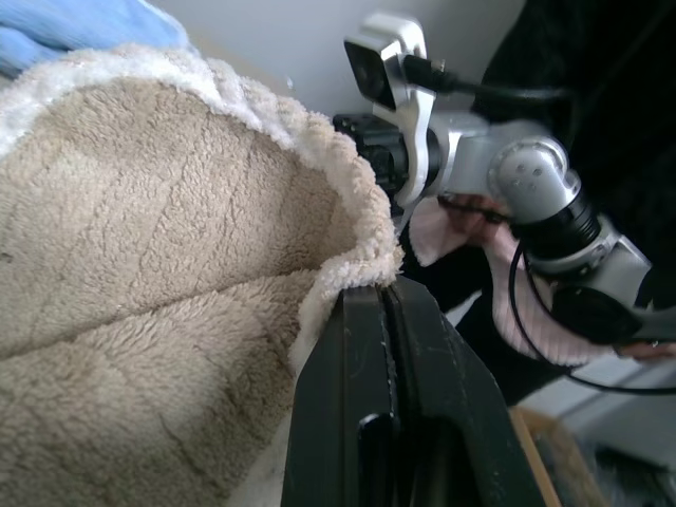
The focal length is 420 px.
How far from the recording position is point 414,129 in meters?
0.26

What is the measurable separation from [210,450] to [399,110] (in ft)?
0.75

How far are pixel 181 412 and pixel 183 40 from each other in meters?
0.39

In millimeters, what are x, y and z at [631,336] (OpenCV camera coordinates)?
(218, 61, 309)

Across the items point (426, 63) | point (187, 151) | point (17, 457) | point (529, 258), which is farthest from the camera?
point (529, 258)

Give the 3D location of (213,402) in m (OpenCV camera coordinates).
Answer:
(-0.027, 0.032, 0.090)

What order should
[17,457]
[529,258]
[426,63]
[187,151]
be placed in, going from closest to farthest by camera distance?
[17,457]
[187,151]
[426,63]
[529,258]

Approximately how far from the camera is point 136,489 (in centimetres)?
8.2

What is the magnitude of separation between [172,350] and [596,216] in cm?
32.0

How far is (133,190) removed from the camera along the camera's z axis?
105 millimetres

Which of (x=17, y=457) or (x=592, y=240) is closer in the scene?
(x=17, y=457)

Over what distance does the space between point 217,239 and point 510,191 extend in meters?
0.25

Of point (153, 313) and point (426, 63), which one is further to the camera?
point (426, 63)

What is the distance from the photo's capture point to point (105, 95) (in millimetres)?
91

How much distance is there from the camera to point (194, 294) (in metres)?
0.10

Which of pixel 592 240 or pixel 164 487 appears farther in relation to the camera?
pixel 592 240

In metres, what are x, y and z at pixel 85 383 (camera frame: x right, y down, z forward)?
(-0.053, 0.027, 0.087)

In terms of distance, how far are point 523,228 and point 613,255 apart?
0.218 ft

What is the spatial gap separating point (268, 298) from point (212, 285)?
0.01 metres

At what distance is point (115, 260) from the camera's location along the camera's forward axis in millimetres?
105

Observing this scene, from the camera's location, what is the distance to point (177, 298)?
0.342 ft

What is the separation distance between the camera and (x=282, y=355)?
9.9 cm

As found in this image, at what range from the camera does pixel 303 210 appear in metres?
0.11
